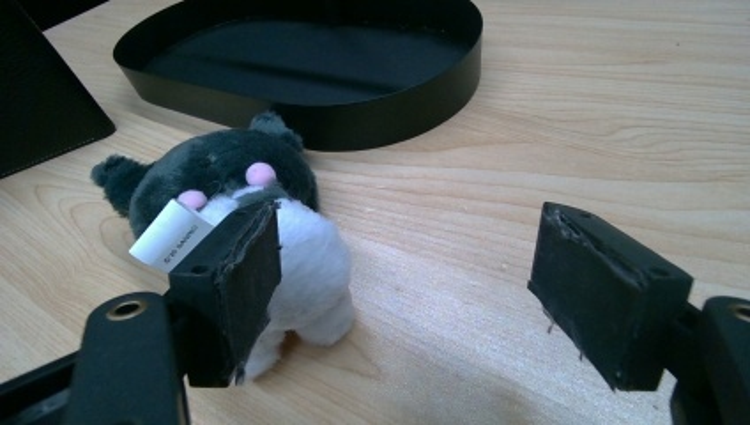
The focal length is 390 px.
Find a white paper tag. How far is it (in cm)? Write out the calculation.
Position in the image: (177, 229)
Edges: (149, 264), (193, 211)
Size in pixels = sqrt((193 - 149)**2 + (264 - 211)**2) = 69 px
Real size ~ 1.8 cm
Depth = focal length * real size / size in pixels = 390 * 1.8 / 69 = 10.2 cm
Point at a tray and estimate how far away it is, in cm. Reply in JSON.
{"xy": [359, 66], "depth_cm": 26.9}
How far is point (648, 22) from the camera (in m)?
0.254
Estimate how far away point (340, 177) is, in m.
0.197
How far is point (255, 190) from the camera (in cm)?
12.7
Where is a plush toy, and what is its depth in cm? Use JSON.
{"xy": [232, 165], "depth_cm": 14.2}
